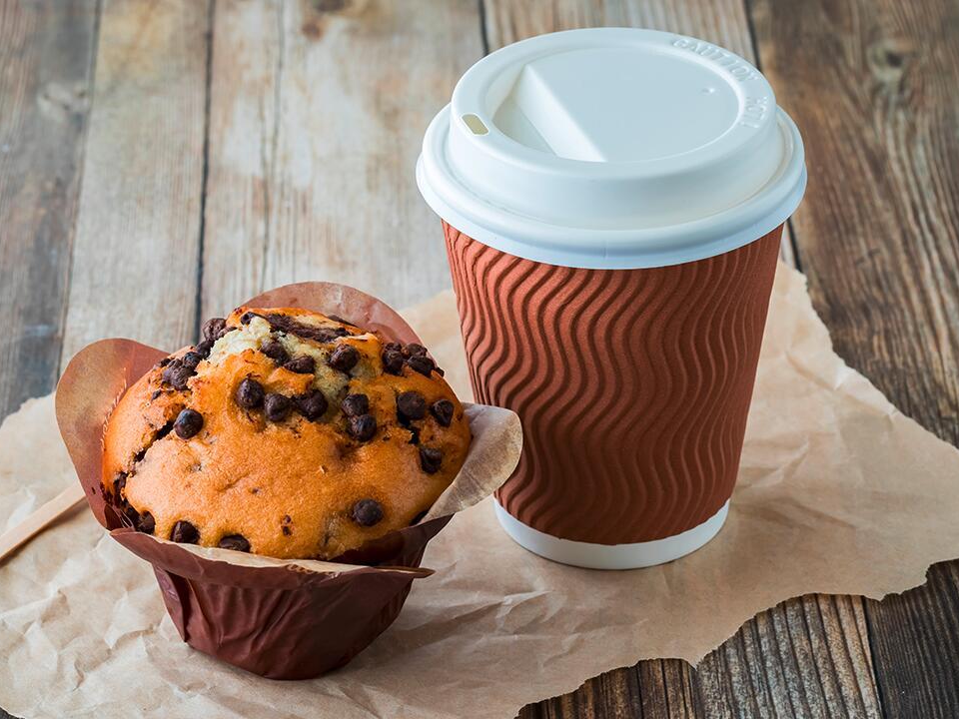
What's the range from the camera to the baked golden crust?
49.6 cm

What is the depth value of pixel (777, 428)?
60.0 cm

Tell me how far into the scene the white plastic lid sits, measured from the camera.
49.7 cm

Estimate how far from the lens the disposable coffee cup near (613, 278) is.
49.2 cm

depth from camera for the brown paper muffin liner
48.5 cm

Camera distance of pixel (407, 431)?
50.4 cm

